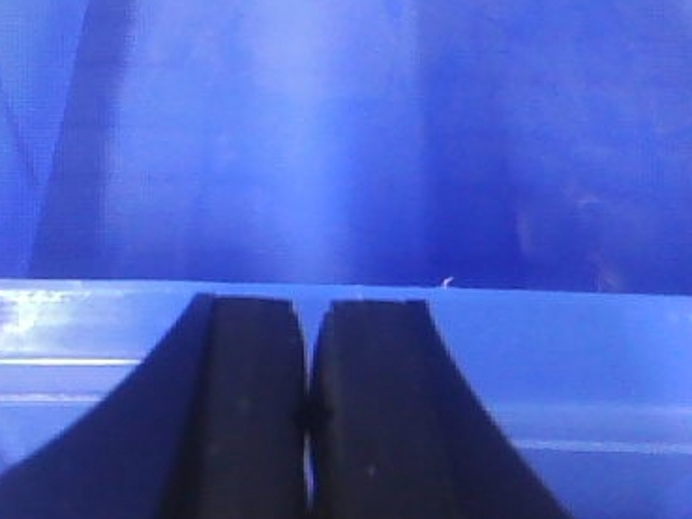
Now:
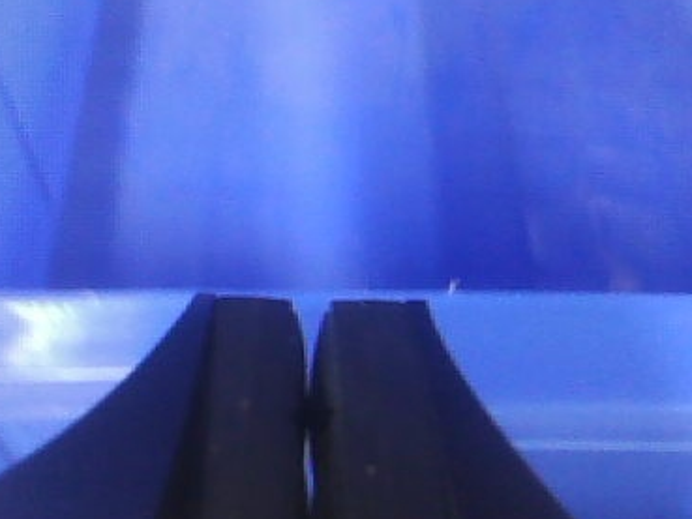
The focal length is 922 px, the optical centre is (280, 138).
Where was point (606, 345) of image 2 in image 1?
[597, 345]
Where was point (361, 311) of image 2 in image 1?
on the gripper
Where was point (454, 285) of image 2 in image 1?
[447, 283]
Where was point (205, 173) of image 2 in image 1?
[195, 162]
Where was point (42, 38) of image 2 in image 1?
[34, 22]
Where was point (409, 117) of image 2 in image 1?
[402, 111]
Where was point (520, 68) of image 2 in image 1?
[514, 65]
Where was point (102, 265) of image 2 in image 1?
[89, 252]
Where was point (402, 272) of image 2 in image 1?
[391, 267]
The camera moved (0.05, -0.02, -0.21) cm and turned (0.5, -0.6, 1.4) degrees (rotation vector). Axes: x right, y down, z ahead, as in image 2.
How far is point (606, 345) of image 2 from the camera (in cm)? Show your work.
Match in image 1: (597, 345)
Lens distortion: small
With the camera's turn undone = (597, 345) rotated by (-0.5, 0.6, -1.4) degrees = (614, 346)
Shift in x = 614 - 606 = 8 px, too small to triangulate
Estimated depth ~ 16.3 cm
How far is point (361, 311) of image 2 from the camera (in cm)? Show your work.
Match in image 1: it moves with the camera, so can't triangulate
Estimated depth ~ 11.2 cm
